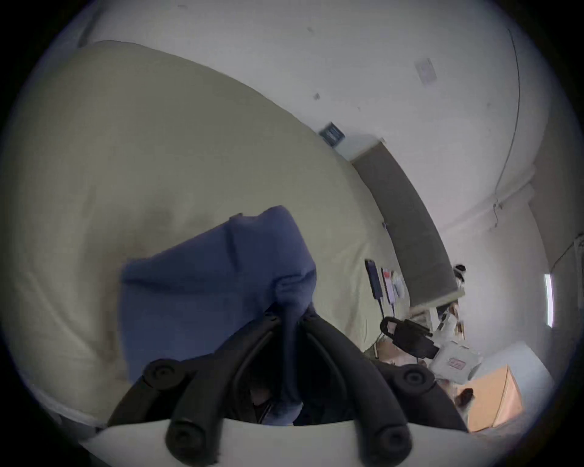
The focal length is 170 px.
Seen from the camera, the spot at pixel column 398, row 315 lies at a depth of 63.1 centimeters.
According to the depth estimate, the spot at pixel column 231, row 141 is 35.1 centimeters from the camera.
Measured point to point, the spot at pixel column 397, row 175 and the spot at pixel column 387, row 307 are 81.8 centimeters apart.
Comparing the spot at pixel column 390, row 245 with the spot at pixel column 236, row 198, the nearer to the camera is the spot at pixel column 236, row 198.
